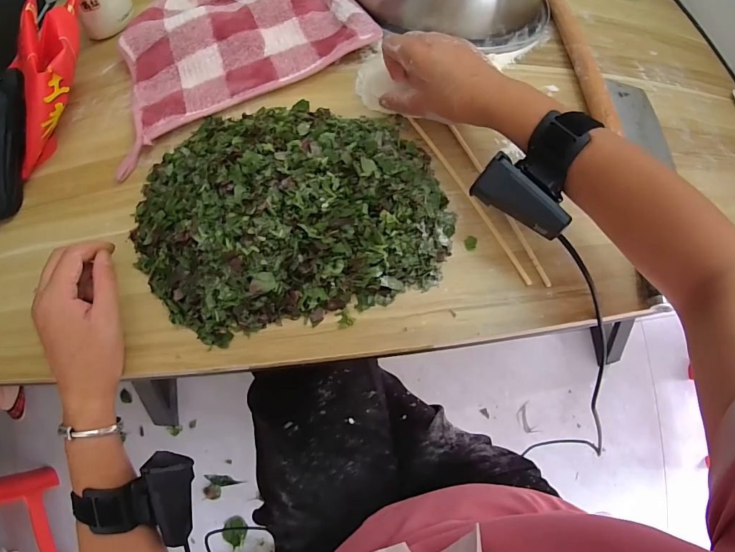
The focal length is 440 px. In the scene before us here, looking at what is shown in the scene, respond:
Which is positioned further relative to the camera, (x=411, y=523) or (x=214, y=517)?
(x=214, y=517)

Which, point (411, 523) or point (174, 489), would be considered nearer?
point (174, 489)

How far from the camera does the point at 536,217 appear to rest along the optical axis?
12.07 inches

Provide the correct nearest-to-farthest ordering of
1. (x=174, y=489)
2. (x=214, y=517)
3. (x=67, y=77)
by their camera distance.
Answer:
(x=174, y=489), (x=67, y=77), (x=214, y=517)

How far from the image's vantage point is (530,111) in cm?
29.2

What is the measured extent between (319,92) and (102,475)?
384 millimetres

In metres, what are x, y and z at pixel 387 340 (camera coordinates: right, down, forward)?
(0.015, 0.048, 0.326)

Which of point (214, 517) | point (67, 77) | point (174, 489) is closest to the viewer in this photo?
point (174, 489)

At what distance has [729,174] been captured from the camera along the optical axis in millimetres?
408

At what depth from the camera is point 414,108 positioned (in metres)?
0.356

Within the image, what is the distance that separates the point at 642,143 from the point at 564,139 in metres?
0.218

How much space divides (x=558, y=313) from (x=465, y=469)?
21.7 centimetres

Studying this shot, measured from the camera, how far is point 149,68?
1.312 ft

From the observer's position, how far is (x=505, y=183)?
0.305 metres

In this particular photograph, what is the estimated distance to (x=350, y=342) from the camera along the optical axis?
324 mm

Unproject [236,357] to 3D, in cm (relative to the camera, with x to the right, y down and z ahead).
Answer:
(-9.8, 6.1, 31.6)

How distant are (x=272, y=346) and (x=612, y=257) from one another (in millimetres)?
301

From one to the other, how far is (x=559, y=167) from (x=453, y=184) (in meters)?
0.107

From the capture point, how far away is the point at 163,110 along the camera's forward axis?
15.19 inches

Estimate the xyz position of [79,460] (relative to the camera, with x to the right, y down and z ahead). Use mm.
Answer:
(-206, 130, 246)

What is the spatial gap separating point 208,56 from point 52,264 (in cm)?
27.0

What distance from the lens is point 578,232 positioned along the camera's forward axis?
357 mm
